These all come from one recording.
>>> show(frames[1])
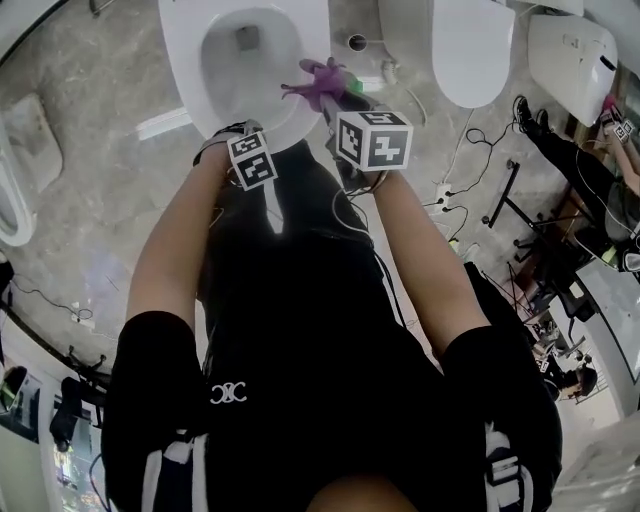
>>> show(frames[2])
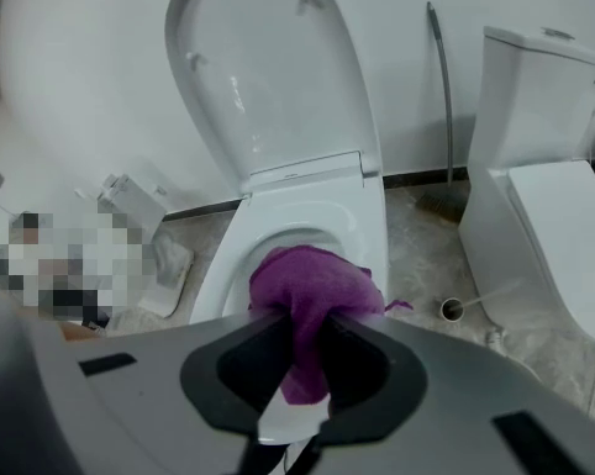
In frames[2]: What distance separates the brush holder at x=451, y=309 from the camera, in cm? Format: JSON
{"result_cm": 52.5}
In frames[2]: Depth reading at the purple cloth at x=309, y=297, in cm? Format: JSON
{"result_cm": 9.5}
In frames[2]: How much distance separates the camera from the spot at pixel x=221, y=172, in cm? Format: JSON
{"result_cm": 46.9}
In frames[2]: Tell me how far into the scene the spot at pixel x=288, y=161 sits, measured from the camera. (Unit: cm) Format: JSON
{"result_cm": 46.6}
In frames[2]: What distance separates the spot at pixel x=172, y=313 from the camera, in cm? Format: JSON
{"result_cm": 109.9}
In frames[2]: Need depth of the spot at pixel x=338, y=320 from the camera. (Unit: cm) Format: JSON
{"result_cm": 8.5}
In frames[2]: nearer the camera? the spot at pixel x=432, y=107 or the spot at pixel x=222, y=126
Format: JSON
{"result": "spot at pixel x=222, y=126"}
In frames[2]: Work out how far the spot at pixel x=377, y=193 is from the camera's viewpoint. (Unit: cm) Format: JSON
{"result_cm": 37.2}
